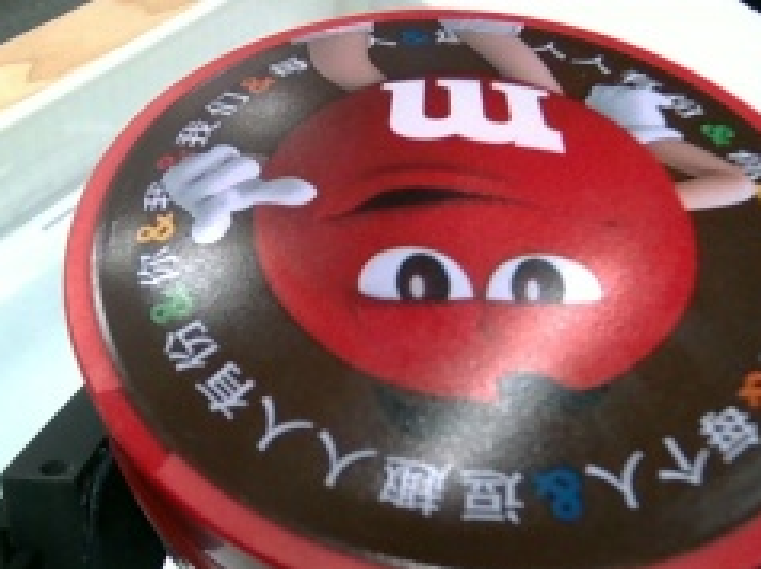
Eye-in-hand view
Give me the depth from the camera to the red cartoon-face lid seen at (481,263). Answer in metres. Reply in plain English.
The red cartoon-face lid seen at (481,263) is at a depth of 0.062 m.
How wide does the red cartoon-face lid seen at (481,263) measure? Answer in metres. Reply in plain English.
In reality, the red cartoon-face lid seen at (481,263) is 0.040 m wide.
